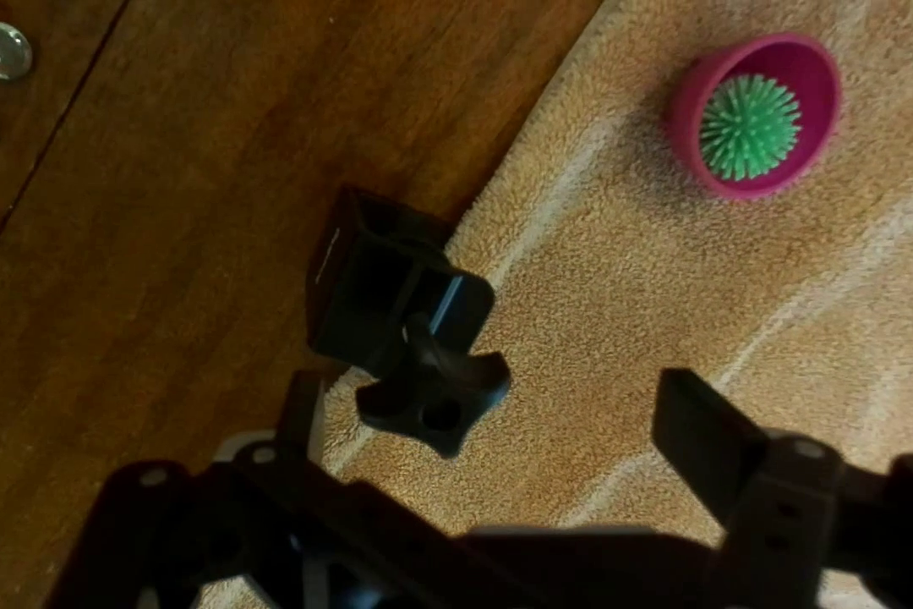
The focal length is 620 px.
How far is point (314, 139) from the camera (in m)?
0.248
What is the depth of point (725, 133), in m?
0.230
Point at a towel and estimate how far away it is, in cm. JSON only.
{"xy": [652, 276], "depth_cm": 28.9}
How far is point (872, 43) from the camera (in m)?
0.253
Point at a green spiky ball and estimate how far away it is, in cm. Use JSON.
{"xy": [749, 129], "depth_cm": 22.5}
